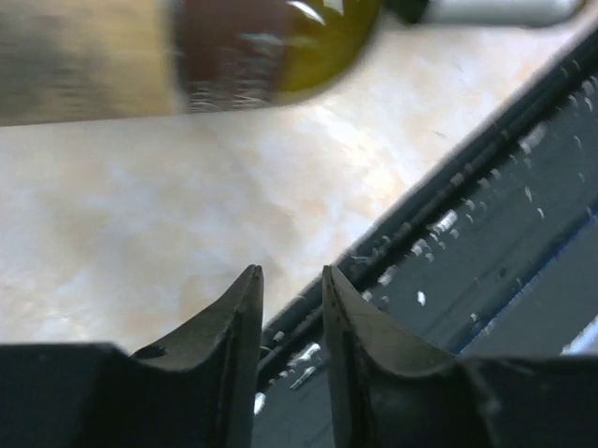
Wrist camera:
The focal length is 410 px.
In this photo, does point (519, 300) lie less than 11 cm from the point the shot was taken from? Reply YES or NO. NO
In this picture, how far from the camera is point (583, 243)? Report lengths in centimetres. 22.4 cm
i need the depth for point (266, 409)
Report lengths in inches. 7.3 in
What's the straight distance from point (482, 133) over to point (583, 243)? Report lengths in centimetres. 9.2 cm
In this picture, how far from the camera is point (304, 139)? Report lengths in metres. 0.170 m
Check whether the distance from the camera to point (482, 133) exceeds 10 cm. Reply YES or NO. YES
